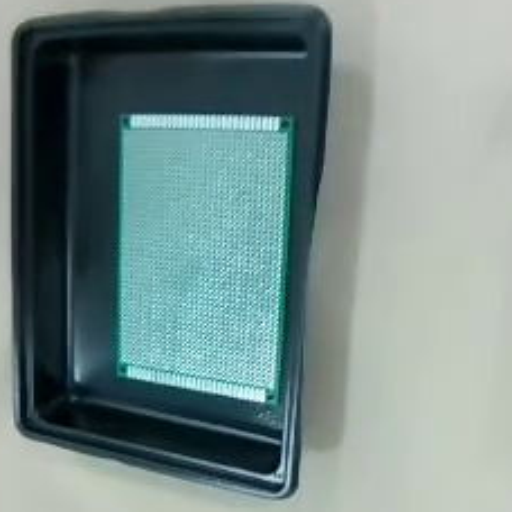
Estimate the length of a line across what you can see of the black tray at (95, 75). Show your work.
True span ≈ 19.0 cm
Edge pixels: (171, 10), (171, 472)
Span in pixels = 472 - 10 = 462 px
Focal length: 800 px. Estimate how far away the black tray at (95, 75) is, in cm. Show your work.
Distance from the camera = focal length · true span / span in pixels = 800 · 19.0 / 462 = 32.9 cm
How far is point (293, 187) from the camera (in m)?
0.31
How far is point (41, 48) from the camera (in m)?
0.32
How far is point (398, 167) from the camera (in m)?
0.29
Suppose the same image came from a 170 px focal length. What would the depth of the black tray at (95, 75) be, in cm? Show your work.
Distance from the camera = focal length · true span / span in pixels = 170 · 19.0 / 462 = 7.0 cm
